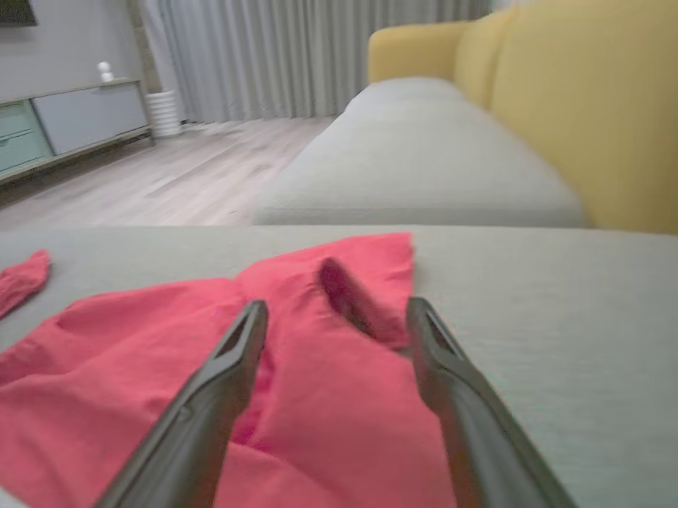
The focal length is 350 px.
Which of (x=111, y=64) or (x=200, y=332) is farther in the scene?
(x=111, y=64)

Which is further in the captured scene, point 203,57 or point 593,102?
point 203,57

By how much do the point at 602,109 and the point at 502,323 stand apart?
531 millimetres

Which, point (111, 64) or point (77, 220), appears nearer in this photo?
point (77, 220)

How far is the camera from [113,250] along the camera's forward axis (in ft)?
1.241

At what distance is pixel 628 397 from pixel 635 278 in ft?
0.477

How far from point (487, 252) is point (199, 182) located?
1.833 m

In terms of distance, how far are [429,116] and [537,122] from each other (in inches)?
11.20

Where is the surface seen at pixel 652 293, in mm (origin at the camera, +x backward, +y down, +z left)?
(-265, 30, -242)

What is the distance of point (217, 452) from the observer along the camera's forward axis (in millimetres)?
66

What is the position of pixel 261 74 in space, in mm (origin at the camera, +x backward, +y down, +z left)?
(-3490, -1738, 752)

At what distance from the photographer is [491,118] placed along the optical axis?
104.3cm

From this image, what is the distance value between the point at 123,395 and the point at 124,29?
12.103 feet

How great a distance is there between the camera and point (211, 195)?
5.532 feet

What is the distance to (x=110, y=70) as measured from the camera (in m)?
2.807

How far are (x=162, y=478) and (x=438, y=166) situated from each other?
0.636m

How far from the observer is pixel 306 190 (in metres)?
0.612

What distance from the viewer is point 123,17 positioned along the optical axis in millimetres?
2814

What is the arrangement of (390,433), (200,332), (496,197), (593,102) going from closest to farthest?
(390,433)
(200,332)
(496,197)
(593,102)

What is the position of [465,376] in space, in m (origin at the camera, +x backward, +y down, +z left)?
(-0.077, 0.028, -0.029)

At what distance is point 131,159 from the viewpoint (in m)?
2.519

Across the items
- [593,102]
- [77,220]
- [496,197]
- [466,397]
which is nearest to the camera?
[466,397]

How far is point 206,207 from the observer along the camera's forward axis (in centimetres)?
155.2
